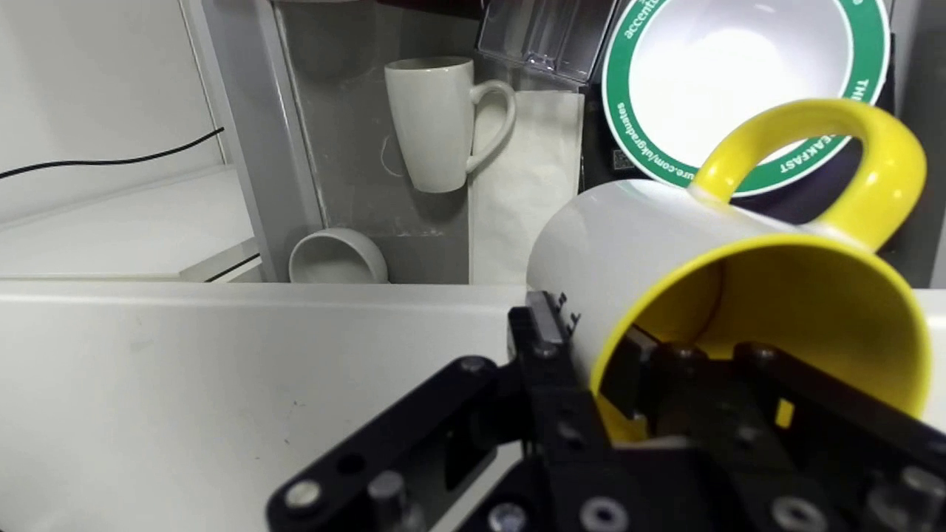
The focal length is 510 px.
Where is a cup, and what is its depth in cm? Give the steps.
Location: (335, 258)
Endpoints: (290, 255), (383, 255)
Span in the image = 383 - 290 = 93 px
Actual span ~ 9.2 cm
Depth = focal length * actual span / span in the image = 510 * 9.2 / 93 = 50.5 cm
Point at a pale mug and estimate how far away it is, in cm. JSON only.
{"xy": [433, 126], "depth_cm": 40.0}
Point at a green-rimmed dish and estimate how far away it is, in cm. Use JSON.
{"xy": [747, 66], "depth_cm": 34.2}
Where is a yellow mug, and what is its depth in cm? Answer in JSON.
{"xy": [686, 236], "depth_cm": 12.2}
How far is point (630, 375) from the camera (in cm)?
13.5
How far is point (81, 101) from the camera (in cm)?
92.6
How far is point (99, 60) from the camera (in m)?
0.955
